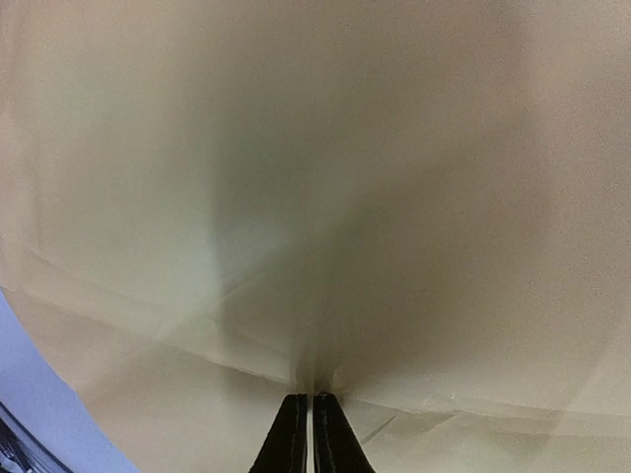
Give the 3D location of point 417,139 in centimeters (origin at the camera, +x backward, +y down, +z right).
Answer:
(-7.1, -2.2, 2.4)

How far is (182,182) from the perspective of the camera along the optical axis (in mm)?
92

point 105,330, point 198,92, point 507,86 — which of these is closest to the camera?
point 507,86

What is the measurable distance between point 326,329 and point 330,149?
46 millimetres

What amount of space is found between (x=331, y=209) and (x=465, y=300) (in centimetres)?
4.0

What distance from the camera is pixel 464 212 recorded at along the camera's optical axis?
0.07 m

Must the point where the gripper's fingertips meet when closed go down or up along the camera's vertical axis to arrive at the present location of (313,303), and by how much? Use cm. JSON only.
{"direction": "up", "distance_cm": 3.4}

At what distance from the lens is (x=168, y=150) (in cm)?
9.1

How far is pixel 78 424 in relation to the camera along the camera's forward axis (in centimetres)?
15.8

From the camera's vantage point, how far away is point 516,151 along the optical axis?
2.55 inches

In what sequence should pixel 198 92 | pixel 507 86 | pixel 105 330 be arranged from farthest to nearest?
pixel 105 330
pixel 198 92
pixel 507 86

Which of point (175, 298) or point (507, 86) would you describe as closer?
point (507, 86)

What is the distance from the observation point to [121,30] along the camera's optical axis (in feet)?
0.28

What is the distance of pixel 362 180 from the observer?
0.253 feet

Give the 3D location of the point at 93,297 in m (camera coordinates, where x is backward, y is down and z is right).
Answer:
(-0.116, 0.024, -0.086)

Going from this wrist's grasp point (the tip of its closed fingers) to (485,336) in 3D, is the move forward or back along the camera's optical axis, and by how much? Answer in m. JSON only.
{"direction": "back", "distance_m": 0.018}

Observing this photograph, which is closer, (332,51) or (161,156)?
(332,51)

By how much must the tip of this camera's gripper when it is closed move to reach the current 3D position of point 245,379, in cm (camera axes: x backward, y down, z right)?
(-0.7, -0.6, -2.2)

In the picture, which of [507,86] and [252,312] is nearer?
[507,86]

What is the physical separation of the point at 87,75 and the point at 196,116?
5.5 cm

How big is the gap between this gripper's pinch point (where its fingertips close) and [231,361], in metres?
0.03

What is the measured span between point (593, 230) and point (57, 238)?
7.18 inches

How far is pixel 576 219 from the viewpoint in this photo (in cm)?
6.3

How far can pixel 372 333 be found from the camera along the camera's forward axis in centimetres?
8.5

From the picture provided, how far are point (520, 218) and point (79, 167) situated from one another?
13.9cm

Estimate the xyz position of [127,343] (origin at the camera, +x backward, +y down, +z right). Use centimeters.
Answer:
(-11.6, 4.1, -7.0)

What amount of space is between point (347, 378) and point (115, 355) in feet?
0.32
